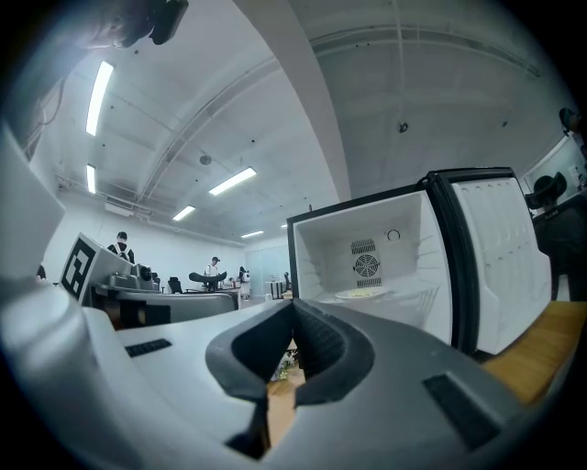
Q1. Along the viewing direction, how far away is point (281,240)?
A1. about 529 cm

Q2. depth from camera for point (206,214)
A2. about 438 cm

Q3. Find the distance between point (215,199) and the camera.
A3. about 377 cm

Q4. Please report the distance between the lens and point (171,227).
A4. about 378 cm

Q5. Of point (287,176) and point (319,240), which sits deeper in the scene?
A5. point (287,176)

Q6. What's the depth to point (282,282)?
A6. about 483 cm

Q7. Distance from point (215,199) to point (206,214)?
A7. about 101 cm

